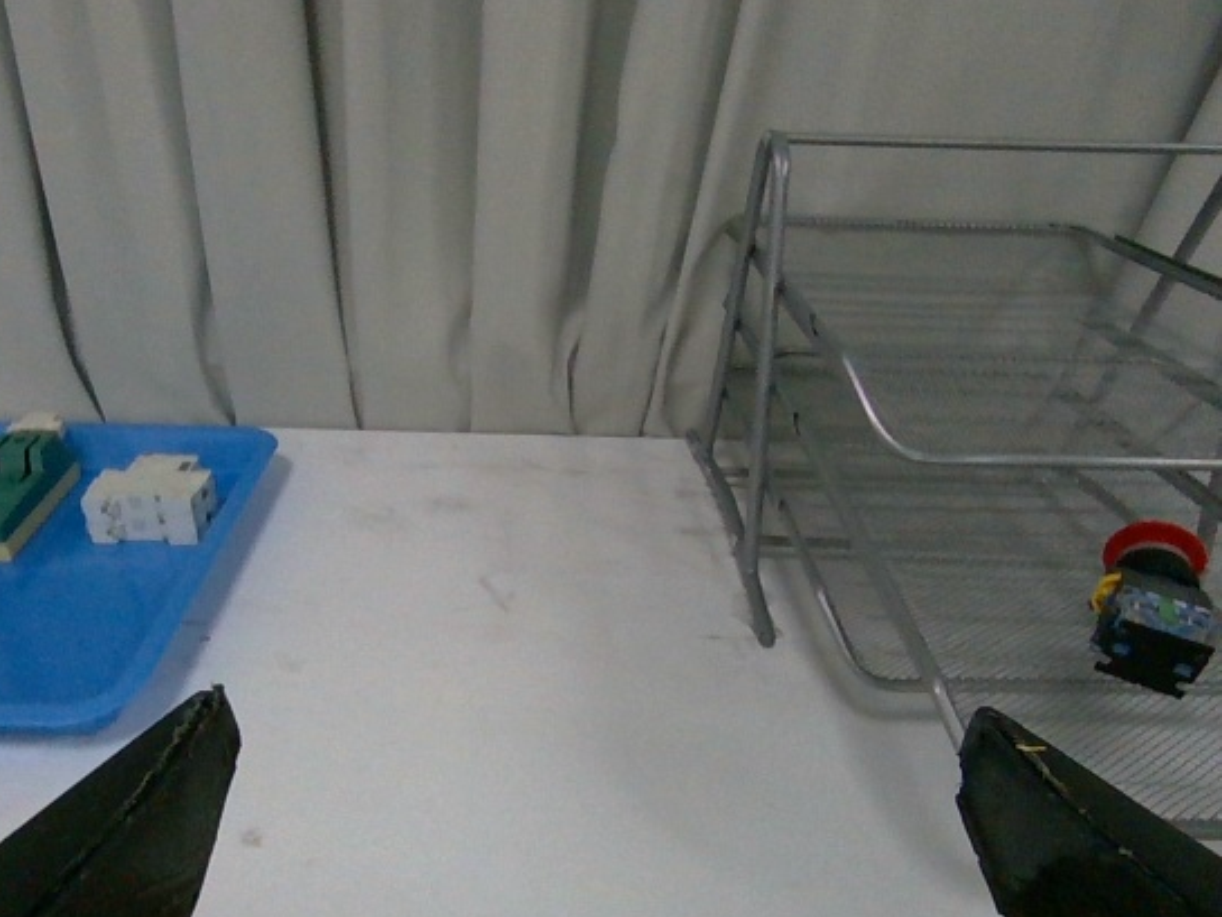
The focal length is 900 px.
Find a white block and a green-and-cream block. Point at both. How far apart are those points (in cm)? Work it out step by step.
White block: at (151, 501), depth: about 59.3 cm
Green-and-cream block: at (7, 492), depth: about 60.5 cm
Difference across the image: about 10.3 cm
Depth difference = 60.5 - 59.3 = 1.2 cm
Straight-line distance = sqrt(difference across the image^2 + depth difference^2) = sqrt(10.3^2 + 1.2^2) = 10.4 cm
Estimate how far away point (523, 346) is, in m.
0.701
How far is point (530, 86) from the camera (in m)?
0.587
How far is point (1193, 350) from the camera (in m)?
0.601
